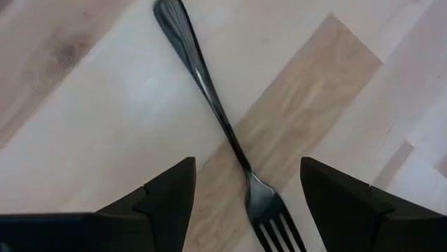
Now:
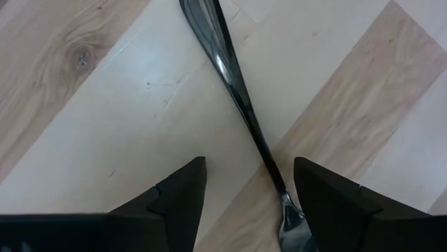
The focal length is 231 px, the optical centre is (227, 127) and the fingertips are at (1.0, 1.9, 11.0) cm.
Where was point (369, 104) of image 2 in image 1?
[312, 99]
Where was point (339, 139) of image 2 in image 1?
[285, 127]
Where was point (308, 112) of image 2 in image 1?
[259, 103]
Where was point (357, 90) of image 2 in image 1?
[301, 86]
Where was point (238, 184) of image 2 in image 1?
[203, 157]
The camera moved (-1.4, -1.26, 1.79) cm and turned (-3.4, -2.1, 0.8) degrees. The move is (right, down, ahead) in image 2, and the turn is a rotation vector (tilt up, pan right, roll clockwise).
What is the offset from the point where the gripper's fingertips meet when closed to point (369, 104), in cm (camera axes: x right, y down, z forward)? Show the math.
Same point in image 1: (312, 99)
Lens distortion: small
Corrected for the turn = (312, 99) rotated by (3.4, 2.1, -0.8) degrees = (322, 83)
Disparity in x = 322 − 369 = -47 px
Pixels from centre = 322 − 227 = 95 px
Depth = (focal length × move right − pixels from centre × move ahead) ÷ disparity = (231 × (-1.4) − 95 × 1.79) ÷ (-47) = (-323.4 − 170.05) ÷ (-47) = -493.45 ÷ (-47) = 10.5 cm
Right of the camera = (x − centre x) × depth ÷ focal length = (369 − 227) × 10.5 ÷ 231 = 6.5 cm
Down from the camera = (y − centre y) × depth ÷ focal length = (104 − 127) × 10.5 ÷ 231 = -1.0 cm
From the fingertips = (right, down, depth) − fingertips = (6.5, -1.0, 10.5) − (1.0, 1.9, 11.0) = (5.5, -2.9, -0.5) cm
Would closing now pinch that exact spot? no
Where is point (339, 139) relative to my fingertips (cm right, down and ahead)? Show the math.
Same point in image 1: (285, 127)
Lens distortion: small
Corrected for the turn = (285, 127) rotated by (3.4, 2.1, -0.8) degrees = (294, 112)
Disparity in x = 294 − 339 = -45 px
Pixels from centre = 294 − 227 = 67 px
Depth = (focal length × move right − pixels from centre × move ahead) ÷ disparity = (231 × (-1.4) − 67 × 1.79) ÷ (-45) = (-323.4 − 119.93) ÷ (-45) = -443.33 ÷ (-45) = 9.9 cm
Right of the camera = (x − centre x) × depth ÷ focal length = (339 − 227) × 9.9 ÷ 231 = 4.8 cm
Down from the camera = (y − centre y) × depth ÷ focal length = (139 − 127) × 9.9 ÷ 231 = 0.5 cm
From the fingertips = (right, down, depth) − fingertips = (4.8, 0.5, 9.9) − (1.0, 1.9, 11.0) = (3.8, -1.4, -1.1) cm
Would closing now pinch that exact spot? maybe
